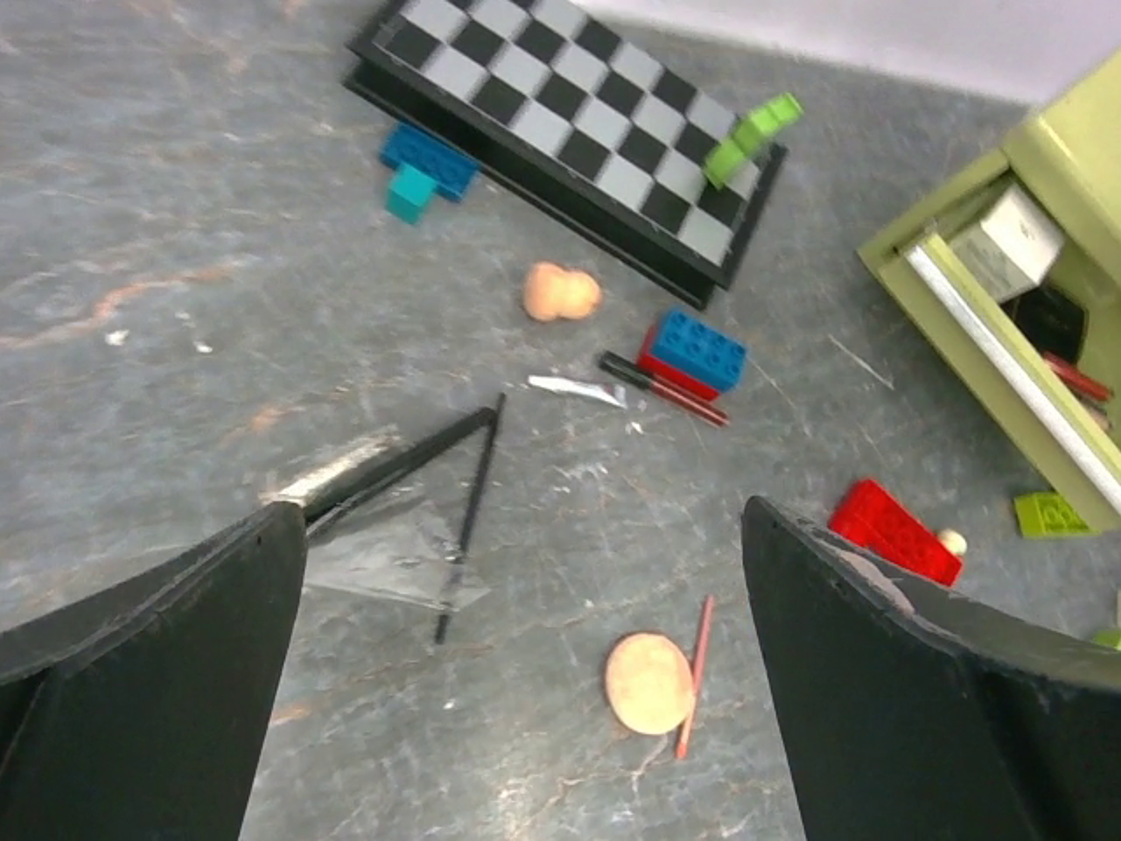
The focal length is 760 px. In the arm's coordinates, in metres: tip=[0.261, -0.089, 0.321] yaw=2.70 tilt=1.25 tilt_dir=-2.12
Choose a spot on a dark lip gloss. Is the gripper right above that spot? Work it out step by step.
Dark lip gloss: at (613, 363)
Going straight down, the gripper lands at: (360, 640)
Gap right in the picture ≈ 0.160 m
Gap up in the picture ≈ 0.187 m
Picture right, in the arm's axes = (cos(yaw), sin(yaw)) = (cos(2.70), sin(2.70)) = (-0.904, 0.427)
Picture up, in the arm's axes = (-sin(yaw), cos(yaw)) = (-0.427, -0.904)
Move = gap right · picture right + gap up · picture up = 0.160 · (-0.904, 0.427) + 0.187 · (-0.427, -0.904) = (-0.224, -0.101) m
Goal = tip + move = (0.261, -0.089) + (-0.224, -0.101) = (0.037, -0.190) m
Distance to move = √((-0.224)² + (-0.101)²) = 0.246 m
Lined up (within 0.02 m)? 0.246 ≥ 0.02, so no
